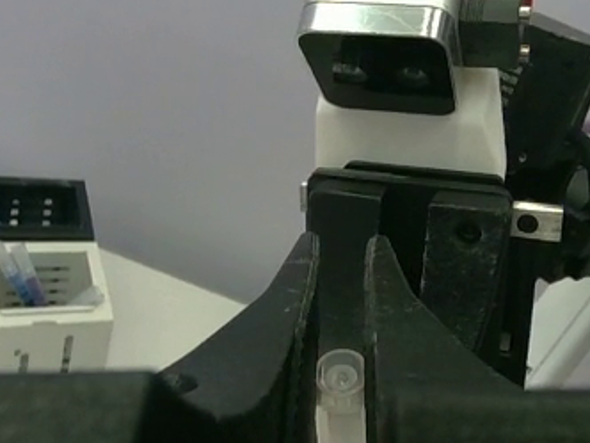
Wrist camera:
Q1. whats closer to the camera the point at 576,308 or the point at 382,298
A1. point at 382,298

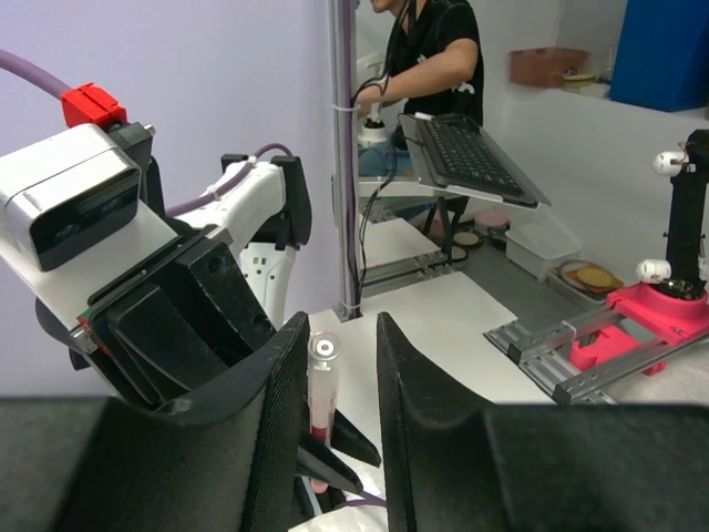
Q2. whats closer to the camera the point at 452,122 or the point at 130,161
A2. point at 130,161

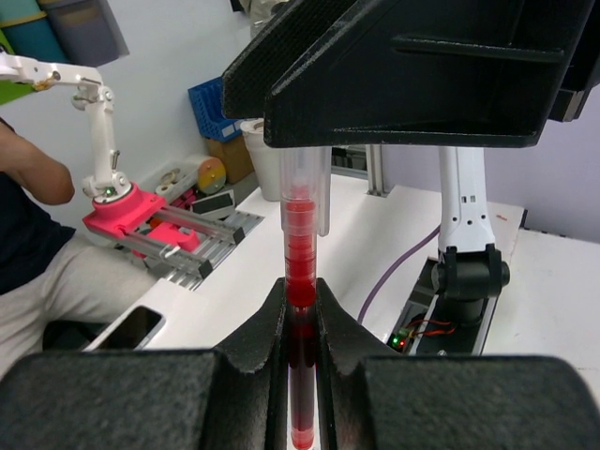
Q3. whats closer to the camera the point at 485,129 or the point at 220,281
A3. point at 485,129

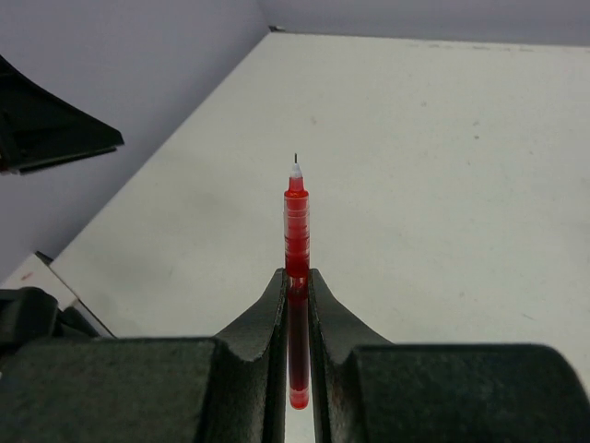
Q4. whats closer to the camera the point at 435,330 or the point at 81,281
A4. point at 435,330

